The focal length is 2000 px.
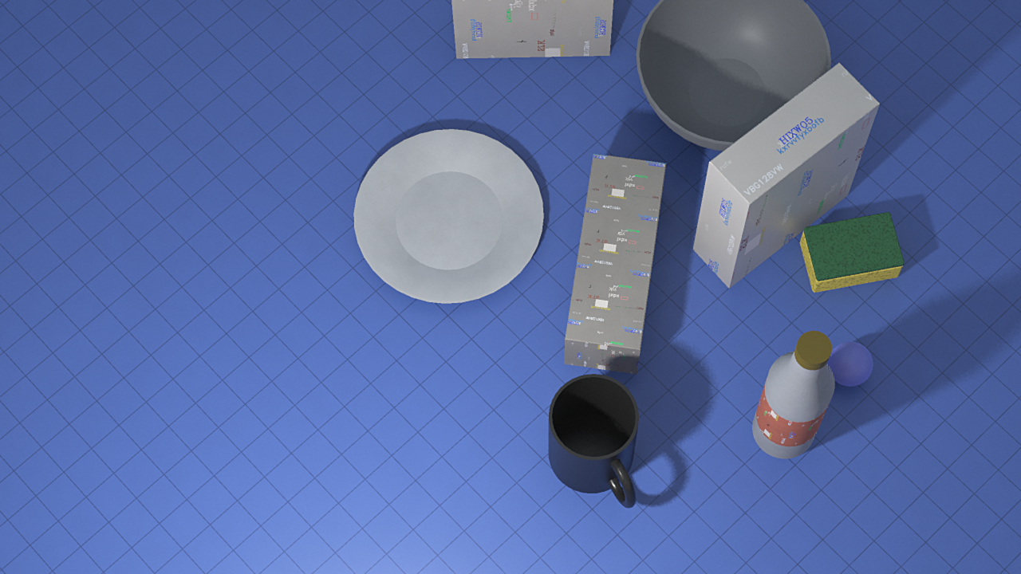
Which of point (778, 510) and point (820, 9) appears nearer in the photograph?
point (778, 510)

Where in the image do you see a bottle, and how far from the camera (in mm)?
(795, 398), 1759 mm

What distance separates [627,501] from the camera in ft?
5.962

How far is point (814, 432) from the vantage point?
1850 millimetres

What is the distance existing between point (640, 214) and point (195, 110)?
47.7cm

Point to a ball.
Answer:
(850, 363)

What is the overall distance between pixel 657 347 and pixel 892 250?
0.245 m

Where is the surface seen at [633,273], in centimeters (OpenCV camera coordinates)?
(11.7, -1.2, 189.6)

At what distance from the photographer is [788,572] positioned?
1862 millimetres

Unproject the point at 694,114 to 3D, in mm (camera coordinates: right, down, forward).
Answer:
(186, -175, 2030)

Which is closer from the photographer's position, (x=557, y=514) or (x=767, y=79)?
(x=557, y=514)

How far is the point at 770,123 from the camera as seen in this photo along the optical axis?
1.803 m

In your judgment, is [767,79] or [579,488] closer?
[579,488]

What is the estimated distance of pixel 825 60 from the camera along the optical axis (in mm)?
1977

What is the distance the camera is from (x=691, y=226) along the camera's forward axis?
1.991 m

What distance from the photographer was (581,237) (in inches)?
75.24

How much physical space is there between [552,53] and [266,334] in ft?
1.354

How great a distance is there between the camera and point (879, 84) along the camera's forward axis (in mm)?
2045

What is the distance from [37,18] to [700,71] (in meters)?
0.690
